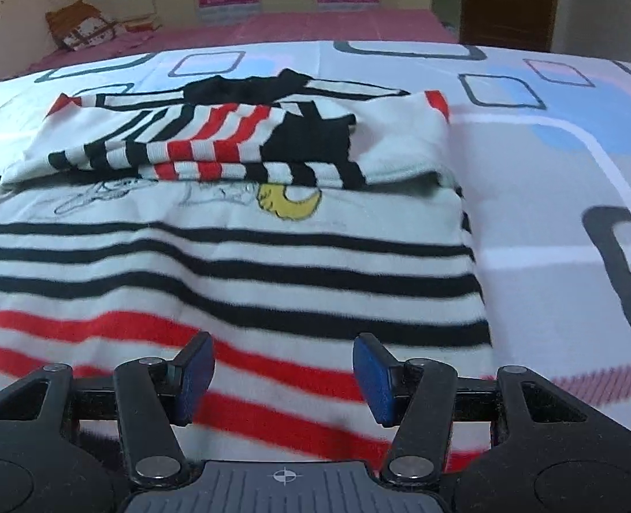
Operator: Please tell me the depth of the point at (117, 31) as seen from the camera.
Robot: In this image, the depth of the point at (117, 31) is roughly 184.1 centimetres.
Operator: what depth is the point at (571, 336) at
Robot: The estimated depth of the point at (571, 336) from the camera is 21.7 centimetres.
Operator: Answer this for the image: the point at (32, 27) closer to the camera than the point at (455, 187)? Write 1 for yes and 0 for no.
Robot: 0
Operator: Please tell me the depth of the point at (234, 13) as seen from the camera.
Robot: The estimated depth of the point at (234, 13) from the camera is 234.7 centimetres.
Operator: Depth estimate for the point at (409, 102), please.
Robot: The point at (409, 102) has a depth from the camera of 43.4 centimetres.
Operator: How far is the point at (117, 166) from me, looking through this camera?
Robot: The point at (117, 166) lies at roughly 34.3 centimetres from the camera.
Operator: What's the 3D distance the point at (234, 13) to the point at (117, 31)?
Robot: Between the point at (234, 13) and the point at (117, 31), the distance is 81.4 centimetres.
